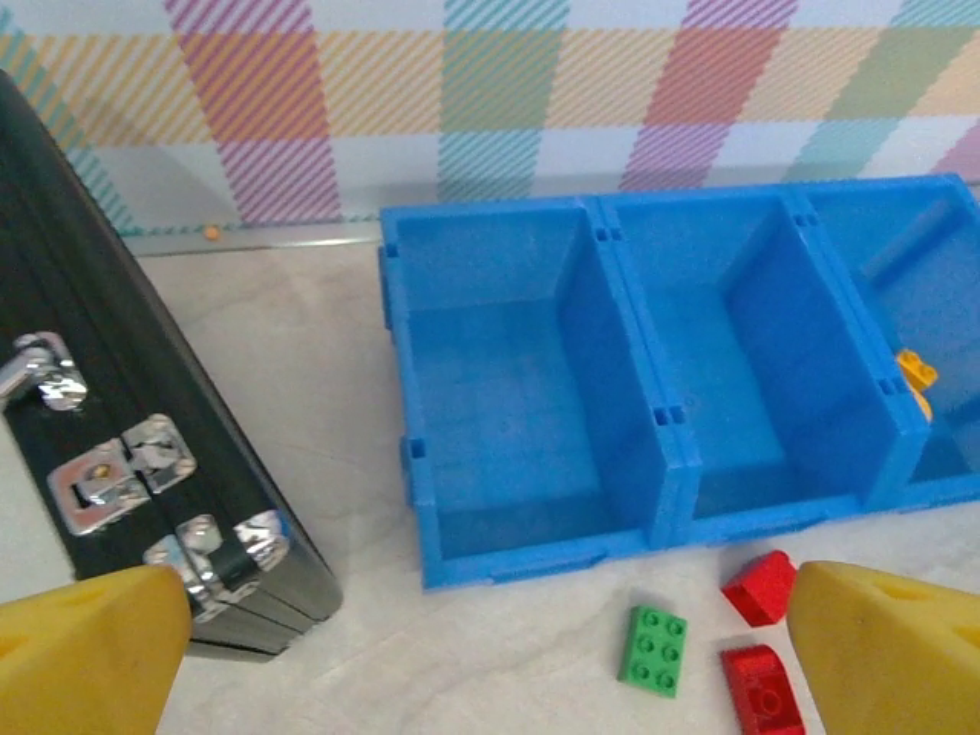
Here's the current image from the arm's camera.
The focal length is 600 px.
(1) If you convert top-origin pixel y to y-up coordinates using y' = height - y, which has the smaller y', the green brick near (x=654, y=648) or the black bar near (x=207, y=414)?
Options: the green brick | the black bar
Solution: the green brick
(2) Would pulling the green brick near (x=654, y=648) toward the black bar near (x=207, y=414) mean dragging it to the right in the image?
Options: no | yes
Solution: no
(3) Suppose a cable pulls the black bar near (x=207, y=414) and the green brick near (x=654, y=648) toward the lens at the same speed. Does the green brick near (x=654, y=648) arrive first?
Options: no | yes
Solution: no
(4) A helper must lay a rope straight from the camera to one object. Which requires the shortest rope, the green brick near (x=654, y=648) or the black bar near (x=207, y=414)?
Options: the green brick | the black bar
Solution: the black bar
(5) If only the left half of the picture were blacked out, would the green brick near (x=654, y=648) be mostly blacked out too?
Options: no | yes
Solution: no
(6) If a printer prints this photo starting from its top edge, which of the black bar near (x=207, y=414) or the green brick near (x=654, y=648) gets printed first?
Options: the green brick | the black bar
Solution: the black bar
